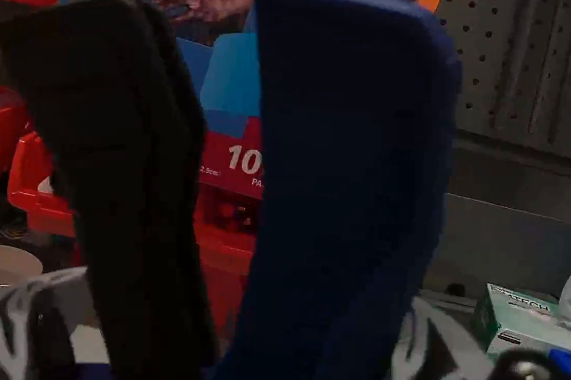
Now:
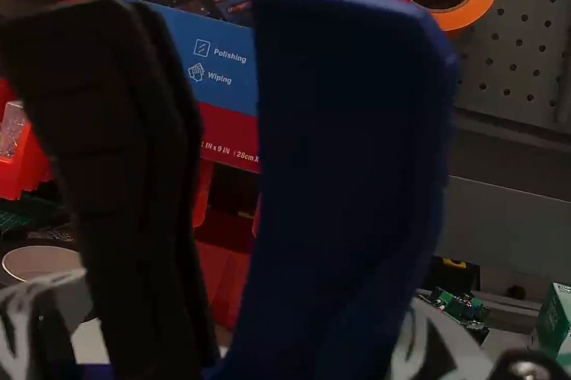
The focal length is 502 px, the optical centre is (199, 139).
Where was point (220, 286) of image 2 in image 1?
hidden
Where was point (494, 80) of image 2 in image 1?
hidden
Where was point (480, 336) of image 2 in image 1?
hidden
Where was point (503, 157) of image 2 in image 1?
hidden
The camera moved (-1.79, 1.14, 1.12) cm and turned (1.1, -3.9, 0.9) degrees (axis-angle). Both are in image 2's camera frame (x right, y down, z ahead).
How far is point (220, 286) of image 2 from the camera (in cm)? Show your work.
Match in image 1: hidden, so can't triangulate
Estimated depth: about 40.9 cm
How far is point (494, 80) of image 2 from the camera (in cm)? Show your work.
Match in image 1: hidden, so can't triangulate
Estimated depth: about 48.3 cm
